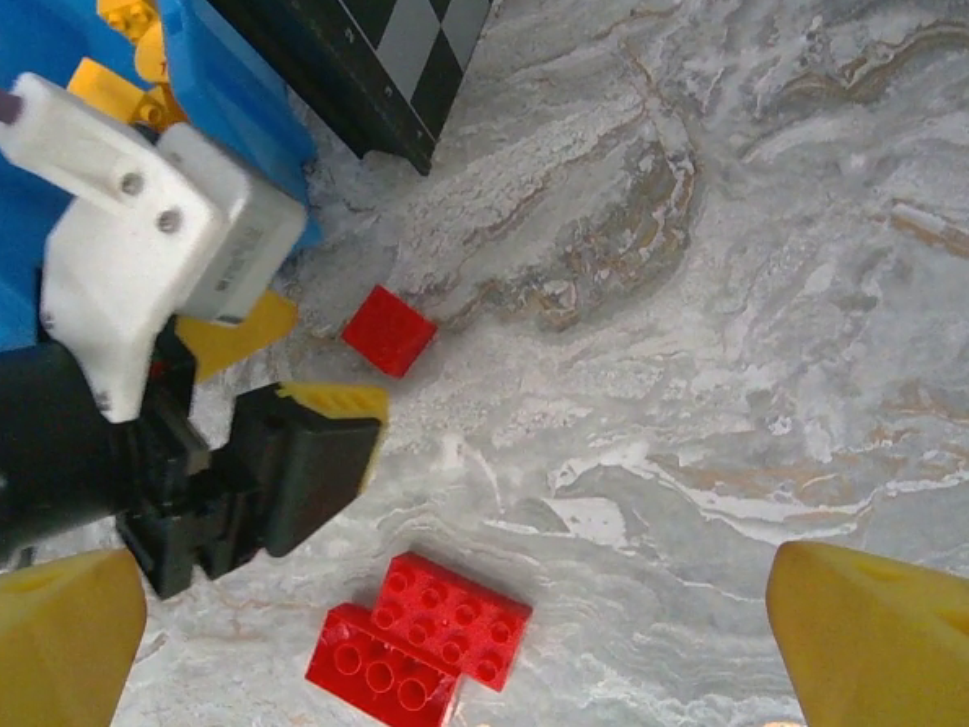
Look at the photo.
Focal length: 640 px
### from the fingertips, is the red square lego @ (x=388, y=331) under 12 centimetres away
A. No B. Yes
A.

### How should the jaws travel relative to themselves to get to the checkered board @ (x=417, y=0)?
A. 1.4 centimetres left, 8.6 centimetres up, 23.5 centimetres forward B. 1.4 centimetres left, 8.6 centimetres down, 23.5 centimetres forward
A.

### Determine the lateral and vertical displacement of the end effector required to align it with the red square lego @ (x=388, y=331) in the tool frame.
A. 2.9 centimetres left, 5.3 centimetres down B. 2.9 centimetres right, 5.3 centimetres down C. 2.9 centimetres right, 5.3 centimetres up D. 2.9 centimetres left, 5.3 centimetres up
A.

